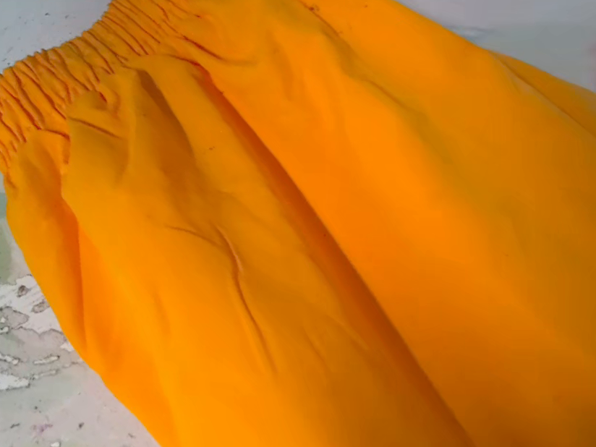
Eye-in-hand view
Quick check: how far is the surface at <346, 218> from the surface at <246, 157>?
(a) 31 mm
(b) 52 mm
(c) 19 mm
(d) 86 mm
(b) 52 mm

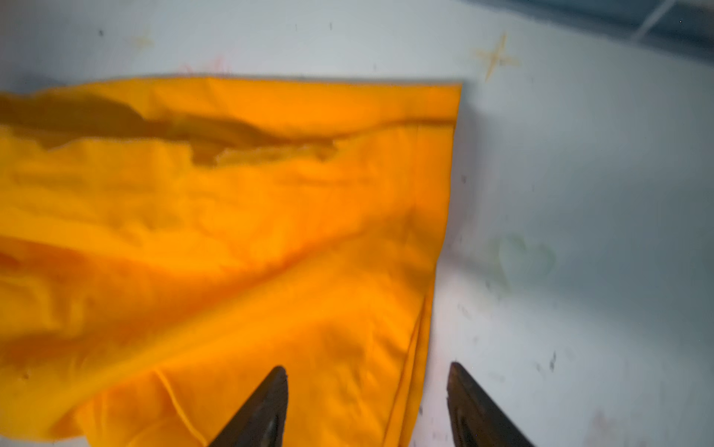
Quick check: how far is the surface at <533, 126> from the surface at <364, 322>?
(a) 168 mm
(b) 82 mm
(a) 168 mm

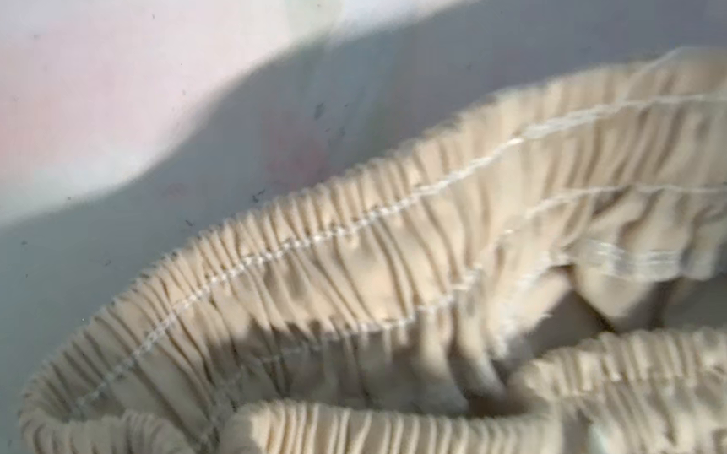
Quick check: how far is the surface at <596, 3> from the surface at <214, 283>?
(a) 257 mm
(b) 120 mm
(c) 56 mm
(b) 120 mm

